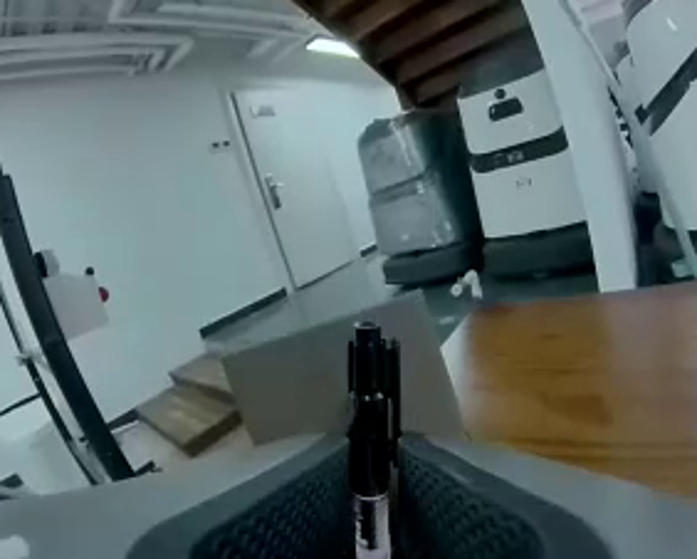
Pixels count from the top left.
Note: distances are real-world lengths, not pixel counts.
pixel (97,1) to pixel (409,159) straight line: 7.4 feet
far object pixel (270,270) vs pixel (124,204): pixel (270,270)
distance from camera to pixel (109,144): 7.5 feet
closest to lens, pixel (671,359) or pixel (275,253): pixel (671,359)
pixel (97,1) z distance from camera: 5.9 feet
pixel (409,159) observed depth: 6.4 feet
